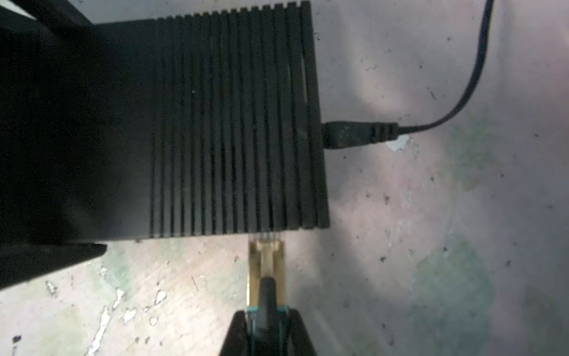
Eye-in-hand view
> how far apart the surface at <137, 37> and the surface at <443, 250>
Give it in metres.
0.137 meters
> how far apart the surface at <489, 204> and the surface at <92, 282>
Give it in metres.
0.178 meters
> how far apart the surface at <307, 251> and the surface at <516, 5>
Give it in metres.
0.142 meters
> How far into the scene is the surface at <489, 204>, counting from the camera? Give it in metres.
0.126 meters
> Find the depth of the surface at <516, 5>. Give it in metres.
0.136 meters
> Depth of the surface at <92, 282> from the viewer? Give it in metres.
0.130 meters
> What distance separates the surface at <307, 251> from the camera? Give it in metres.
0.127 meters
